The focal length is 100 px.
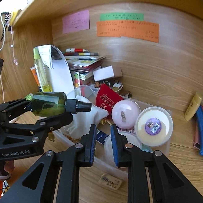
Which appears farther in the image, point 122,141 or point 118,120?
point 118,120

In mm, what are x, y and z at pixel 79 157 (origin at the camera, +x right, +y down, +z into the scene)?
(-17, 45, 67)

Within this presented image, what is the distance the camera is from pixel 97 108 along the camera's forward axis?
220mm

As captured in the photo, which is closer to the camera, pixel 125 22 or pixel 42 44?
pixel 125 22

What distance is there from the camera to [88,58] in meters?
0.285

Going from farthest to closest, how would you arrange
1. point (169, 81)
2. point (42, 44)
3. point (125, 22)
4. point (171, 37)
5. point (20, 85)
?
point (42, 44) > point (20, 85) > point (169, 81) > point (125, 22) > point (171, 37)

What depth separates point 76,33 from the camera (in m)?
0.316

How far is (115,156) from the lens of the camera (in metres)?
0.071

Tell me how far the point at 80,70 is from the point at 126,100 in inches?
6.90

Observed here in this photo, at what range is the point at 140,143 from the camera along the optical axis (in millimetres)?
145

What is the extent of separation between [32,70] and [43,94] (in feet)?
1.077

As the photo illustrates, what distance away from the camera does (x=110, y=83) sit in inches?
11.93

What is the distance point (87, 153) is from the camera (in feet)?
0.229

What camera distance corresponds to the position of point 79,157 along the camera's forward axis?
0.219 feet

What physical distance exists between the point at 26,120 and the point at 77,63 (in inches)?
10.65

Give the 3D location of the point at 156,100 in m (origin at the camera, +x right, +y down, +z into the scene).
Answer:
(0.201, -0.005, 0.314)

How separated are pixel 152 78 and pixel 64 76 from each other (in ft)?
0.966
